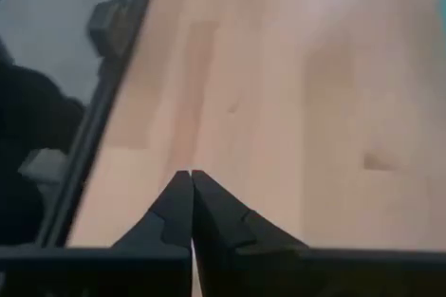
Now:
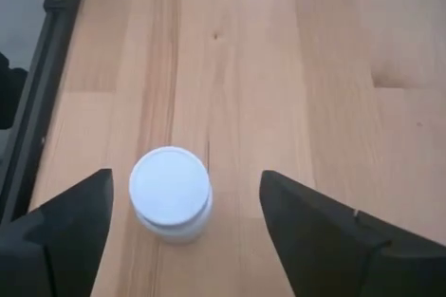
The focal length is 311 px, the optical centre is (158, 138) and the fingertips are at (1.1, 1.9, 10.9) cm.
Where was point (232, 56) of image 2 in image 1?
[244, 129]
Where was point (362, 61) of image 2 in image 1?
[356, 144]
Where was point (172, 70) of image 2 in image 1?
[193, 136]
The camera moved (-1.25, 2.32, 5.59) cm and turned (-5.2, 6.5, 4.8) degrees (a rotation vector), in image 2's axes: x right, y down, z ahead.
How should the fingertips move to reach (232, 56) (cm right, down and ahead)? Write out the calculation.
Same point in image 1: (244, 129)
Lens distortion: small
Without the rotation = (244, 129) rotated by (5.2, -6.5, -4.8) degrees = (205, 96)
Parallax in y = 96 - 56 = 40 px
Pixels from centre = 96 - 138 = -42 px
Depth = (focal length * move down - pixels from centre * move ahead) / parallax = (311 * 2.32 - (-42) * 5.59) / 40 = (721.52 - (-234.78)) / 40 = 956.3 / 40 = 23.9 cm
Right of the camera = (x - centre x) * depth / focal length = (232 - 158) * 23.9 / 311 = 5.7 cm
Down from the camera = (y - centre y) * depth / focal length = (56 - 138) * 23.9 / 311 = -6.3 cm
From the fingertips = (right, down, depth) - fingertips = (5.7, -6.3, 23.9) - (1.1, 1.9, 10.9) = (4.6, -8.2, 13.0) cm
Between the fingers? no
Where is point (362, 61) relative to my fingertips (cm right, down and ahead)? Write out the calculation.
Same point in image 1: (356, 144)
Lens distortion: small
Without the rotation = (356, 144) rotated by (5.2, -6.5, -4.8) degrees = (309, 102)
Parallax in x = 309 - 362 = -53 px
Pixels from centre = 309 - 158 = 151 px
Depth = (focal length * move right - pixels from centre * move ahead) / parallax = (311 * (-1.25) - 151 * 5.59) / (-53) = (-388.75 - 844.09) / (-53) = -1232.84 / (-53) = 23.3 cm
Right of the camera ~ 15.5 cm
Down from the camera ~ -5.8 cm
From the fingertips = (right, down, depth) - fingertips = (15.5, -5.8, 23.3) - (1.1, 1.9, 10.9) = (14.4, -7.7, 12.4) cm
Between the fingers? no
